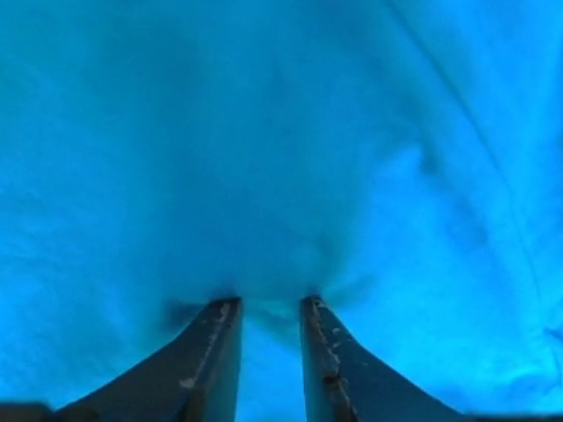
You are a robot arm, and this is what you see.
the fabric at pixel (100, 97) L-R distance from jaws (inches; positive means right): -1.3
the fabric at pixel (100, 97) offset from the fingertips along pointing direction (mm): 12
